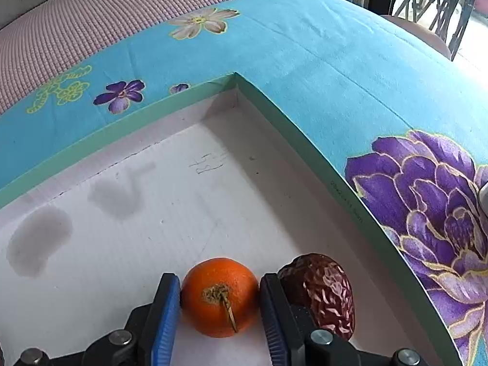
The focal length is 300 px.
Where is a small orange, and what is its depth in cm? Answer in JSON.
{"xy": [219, 291], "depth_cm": 11.6}
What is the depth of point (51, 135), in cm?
23.0
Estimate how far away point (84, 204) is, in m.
0.188
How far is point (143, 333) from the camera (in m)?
0.084
